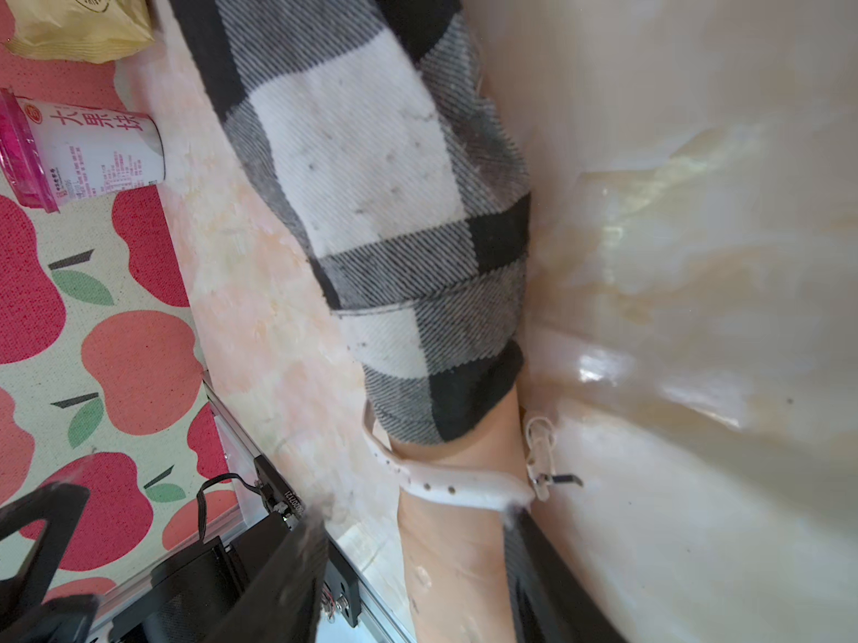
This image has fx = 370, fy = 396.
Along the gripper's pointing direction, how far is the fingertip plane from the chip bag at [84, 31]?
29.6 centimetres.
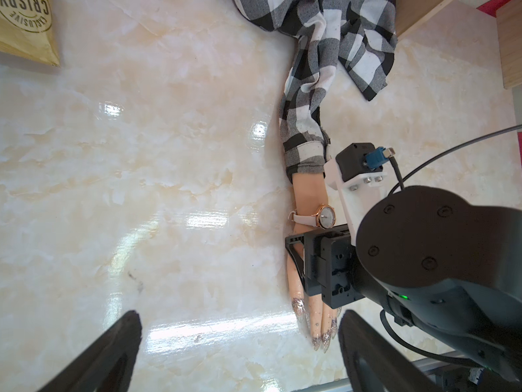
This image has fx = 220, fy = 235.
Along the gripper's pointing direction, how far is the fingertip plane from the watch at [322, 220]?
16.8 centimetres.
